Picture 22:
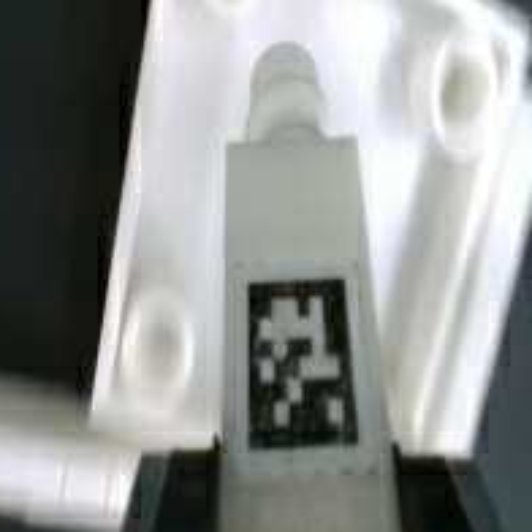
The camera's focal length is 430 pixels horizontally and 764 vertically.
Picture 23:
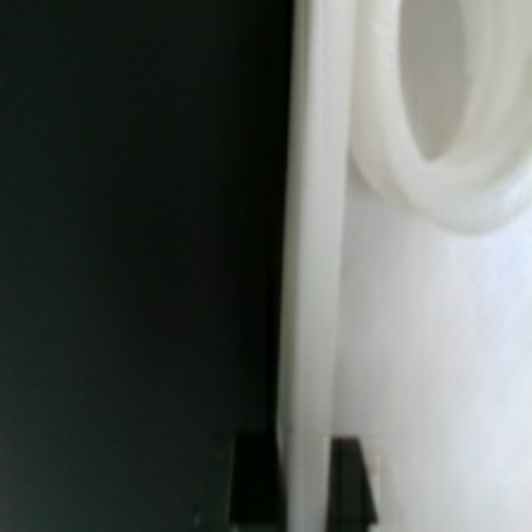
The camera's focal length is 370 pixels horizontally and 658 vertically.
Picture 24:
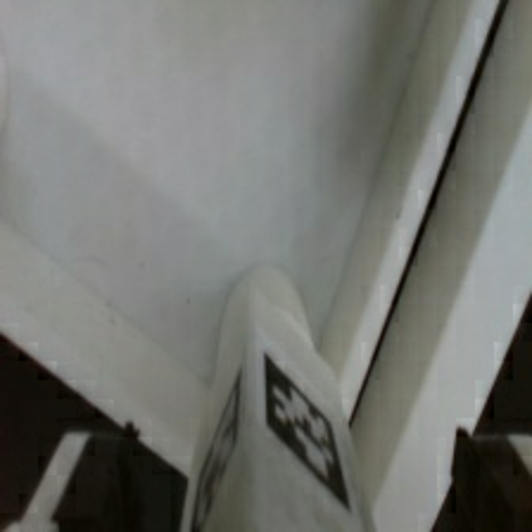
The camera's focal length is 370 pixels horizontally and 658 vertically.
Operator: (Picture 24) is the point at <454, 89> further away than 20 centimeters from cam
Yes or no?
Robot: No.
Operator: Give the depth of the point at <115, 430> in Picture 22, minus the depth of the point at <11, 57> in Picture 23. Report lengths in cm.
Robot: 12.2 centimeters.
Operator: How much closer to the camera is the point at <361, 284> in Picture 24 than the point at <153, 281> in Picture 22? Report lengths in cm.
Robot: 8.8 centimeters.
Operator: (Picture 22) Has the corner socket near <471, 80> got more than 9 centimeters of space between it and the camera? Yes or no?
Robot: Yes.
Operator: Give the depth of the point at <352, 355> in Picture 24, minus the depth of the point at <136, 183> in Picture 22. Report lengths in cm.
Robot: -8.4 centimeters.
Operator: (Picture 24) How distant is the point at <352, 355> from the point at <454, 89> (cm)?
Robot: 5.2 centimeters.
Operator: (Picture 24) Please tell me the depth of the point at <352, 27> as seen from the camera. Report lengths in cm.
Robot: 12.7 centimeters.
